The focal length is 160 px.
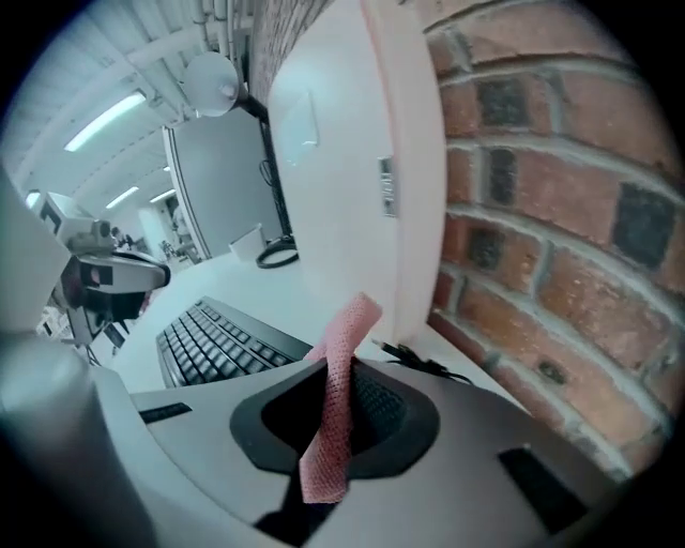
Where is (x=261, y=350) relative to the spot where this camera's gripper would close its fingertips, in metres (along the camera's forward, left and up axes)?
(0.052, 0.081, -0.026)

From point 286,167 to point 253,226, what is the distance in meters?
0.844

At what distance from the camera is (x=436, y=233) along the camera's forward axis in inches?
4.84

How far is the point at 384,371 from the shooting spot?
80 millimetres

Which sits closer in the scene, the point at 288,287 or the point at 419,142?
the point at 419,142

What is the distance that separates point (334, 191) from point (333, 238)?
0.154 ft

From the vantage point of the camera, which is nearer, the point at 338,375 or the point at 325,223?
the point at 338,375

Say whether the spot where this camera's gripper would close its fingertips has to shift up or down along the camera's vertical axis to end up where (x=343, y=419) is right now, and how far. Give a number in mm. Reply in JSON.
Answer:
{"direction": "down", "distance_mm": 35}

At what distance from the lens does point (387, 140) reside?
0.233 feet

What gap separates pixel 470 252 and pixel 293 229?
0.850 feet

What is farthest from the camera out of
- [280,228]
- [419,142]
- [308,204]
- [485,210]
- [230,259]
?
[280,228]

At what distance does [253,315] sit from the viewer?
247mm

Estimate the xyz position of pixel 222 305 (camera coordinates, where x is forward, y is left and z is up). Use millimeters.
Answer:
(239, 205, -46)

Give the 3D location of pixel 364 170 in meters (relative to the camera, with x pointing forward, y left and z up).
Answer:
(0.092, -0.015, 0.069)

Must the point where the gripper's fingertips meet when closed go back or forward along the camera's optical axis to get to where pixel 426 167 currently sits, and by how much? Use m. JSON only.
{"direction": "back", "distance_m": 0.019}

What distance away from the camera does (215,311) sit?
225 mm

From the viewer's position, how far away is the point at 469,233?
0.119m

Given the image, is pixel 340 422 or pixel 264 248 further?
pixel 264 248

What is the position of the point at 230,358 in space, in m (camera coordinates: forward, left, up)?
(0.151, 0.126, -0.090)

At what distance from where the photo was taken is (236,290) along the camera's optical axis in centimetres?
32.4

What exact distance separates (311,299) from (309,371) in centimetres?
19.2

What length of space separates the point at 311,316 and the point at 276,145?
26.4 cm

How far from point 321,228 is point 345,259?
4.6cm

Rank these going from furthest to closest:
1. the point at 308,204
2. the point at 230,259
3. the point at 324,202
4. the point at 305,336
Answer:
the point at 230,259 > the point at 305,336 > the point at 308,204 > the point at 324,202

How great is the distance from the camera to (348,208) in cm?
12.1

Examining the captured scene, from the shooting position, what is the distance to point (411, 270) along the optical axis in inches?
4.62

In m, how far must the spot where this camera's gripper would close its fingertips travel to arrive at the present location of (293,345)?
0.073
